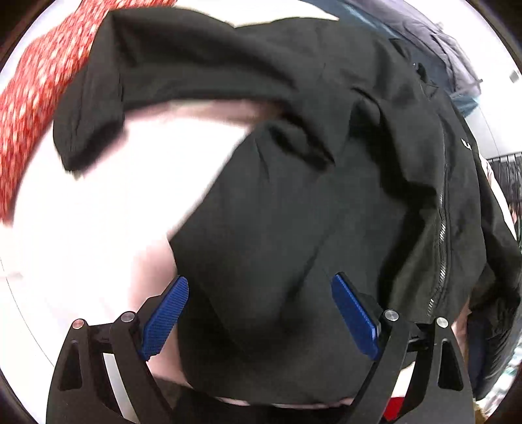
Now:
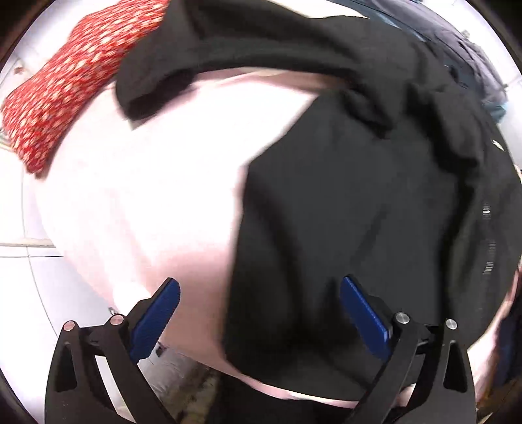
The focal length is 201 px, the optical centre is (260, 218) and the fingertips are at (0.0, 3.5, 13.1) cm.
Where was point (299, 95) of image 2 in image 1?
[232, 128]
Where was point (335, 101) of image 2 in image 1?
[271, 132]
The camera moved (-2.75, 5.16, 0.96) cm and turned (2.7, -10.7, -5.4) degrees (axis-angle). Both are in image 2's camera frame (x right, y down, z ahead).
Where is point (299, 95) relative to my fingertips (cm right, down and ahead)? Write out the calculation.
Same point in image 1: (232, 128)
Lens distortion: too large to triangulate
Estimated depth ≈ 19.2 cm
Right of the camera ≈ 4.4 cm
Down from the camera ≈ -13.7 cm
Offset = (right, down, depth) - fingertips = (4.4, -13.7, 19.2) - (0.0, 3.5, 13.1) = (4.4, -17.2, 6.1) cm
Between the fingers? no
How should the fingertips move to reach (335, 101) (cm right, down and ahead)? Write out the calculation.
Same point in image 1: (271, 132)
Lens distortion: too large to triangulate
Estimated depth ≈ 15.5 cm
Right of the camera ≈ 7.0 cm
Down from the camera ≈ -10.8 cm
Offset = (right, down, depth) - fingertips = (7.0, -10.8, 15.5) - (0.0, 3.5, 13.1) = (7.0, -14.3, 2.4) cm
Between the fingers? no
